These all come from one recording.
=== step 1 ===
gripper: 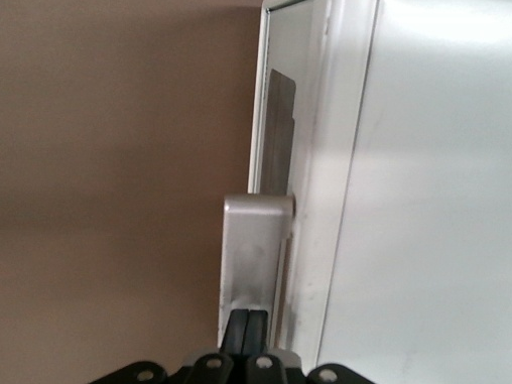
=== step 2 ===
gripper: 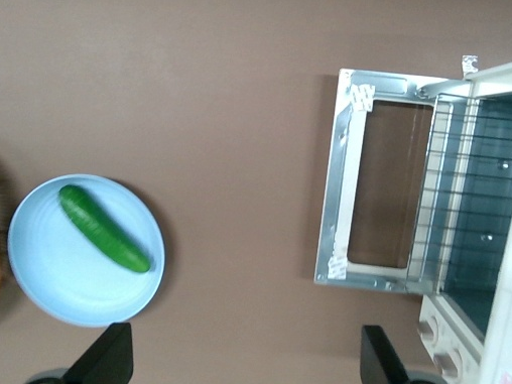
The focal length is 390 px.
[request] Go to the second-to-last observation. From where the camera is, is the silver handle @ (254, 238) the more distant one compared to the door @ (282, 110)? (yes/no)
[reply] no
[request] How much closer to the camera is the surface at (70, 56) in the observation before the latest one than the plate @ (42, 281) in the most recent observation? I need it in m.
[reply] 0.304
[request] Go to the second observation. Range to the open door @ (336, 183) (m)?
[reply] 0.508
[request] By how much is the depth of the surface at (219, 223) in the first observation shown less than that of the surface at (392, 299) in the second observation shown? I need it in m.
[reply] 0.212
